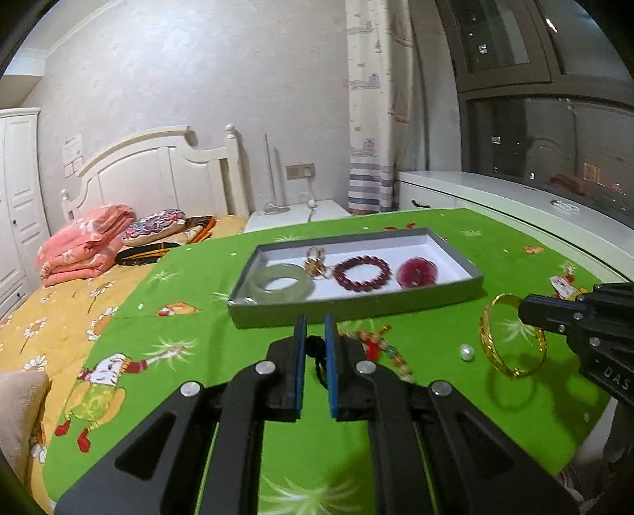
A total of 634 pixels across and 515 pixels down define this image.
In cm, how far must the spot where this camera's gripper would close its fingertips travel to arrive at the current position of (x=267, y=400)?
6.6

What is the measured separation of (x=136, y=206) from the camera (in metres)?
1.275

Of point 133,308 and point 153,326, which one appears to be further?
point 133,308

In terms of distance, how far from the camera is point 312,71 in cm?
116.3

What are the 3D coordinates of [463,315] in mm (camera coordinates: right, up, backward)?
(162, -60, -230)

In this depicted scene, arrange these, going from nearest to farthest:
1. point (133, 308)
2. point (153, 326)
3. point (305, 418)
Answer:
1. point (305, 418)
2. point (153, 326)
3. point (133, 308)

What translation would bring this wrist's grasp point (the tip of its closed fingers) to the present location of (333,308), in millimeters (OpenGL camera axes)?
(18, -14, -113)

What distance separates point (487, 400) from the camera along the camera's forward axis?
0.441 ft

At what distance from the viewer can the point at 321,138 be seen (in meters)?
1.361

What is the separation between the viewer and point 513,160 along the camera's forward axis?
0.790 metres

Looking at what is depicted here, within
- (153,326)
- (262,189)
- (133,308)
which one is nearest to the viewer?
(153,326)

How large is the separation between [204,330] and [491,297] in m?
0.348

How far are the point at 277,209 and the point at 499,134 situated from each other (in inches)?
50.59

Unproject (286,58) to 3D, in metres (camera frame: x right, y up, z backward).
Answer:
(-0.179, 1.231, -1.104)

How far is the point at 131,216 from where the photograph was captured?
4.095 feet

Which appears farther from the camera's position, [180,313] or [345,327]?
[180,313]

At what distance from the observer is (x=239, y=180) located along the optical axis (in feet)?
4.417

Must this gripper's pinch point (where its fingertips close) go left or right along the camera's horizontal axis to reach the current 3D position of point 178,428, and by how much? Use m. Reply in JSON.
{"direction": "left", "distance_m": 0.037}

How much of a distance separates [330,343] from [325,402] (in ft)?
0.356

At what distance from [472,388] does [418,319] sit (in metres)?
0.100

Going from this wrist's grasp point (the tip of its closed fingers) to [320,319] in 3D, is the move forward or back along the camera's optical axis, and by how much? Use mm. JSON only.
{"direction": "forward", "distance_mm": 119}

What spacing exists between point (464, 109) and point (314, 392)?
1325 millimetres

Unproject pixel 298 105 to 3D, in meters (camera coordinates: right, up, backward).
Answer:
(-0.108, 0.927, -1.252)

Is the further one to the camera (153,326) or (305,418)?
(153,326)

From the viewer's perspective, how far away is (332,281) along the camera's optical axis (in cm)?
32.4

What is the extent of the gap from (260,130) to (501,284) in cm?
142.4

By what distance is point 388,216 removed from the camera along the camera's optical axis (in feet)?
1.853
